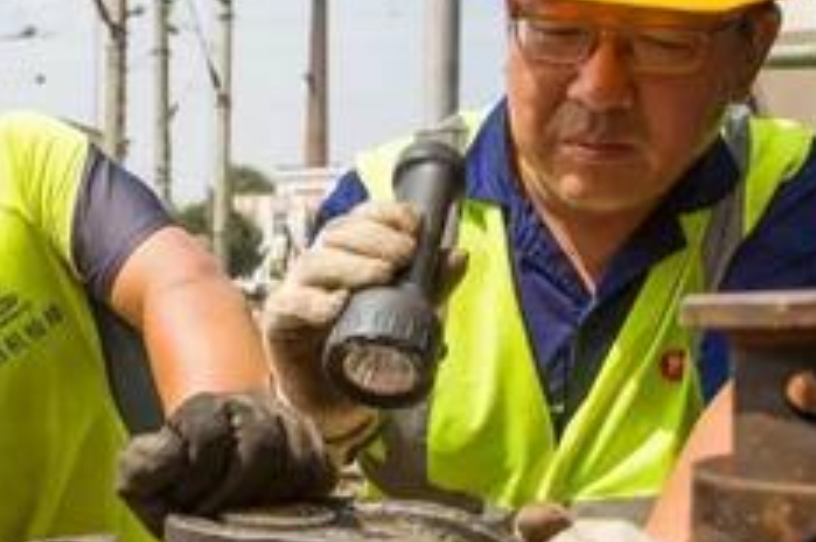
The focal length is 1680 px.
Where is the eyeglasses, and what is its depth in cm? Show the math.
Location: (628, 40)
Edges: (516, 40), (737, 22)
Size in the image = √((737 - 516)² + (40 - 22)²) = 222 px
True size ≈ 14.0 cm
Distance from the camera = focal length × true size / size in the image = 1680 × 14.0 / 222 = 105.9 cm
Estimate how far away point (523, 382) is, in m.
1.22
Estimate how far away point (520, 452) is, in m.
1.22
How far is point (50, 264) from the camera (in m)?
1.44
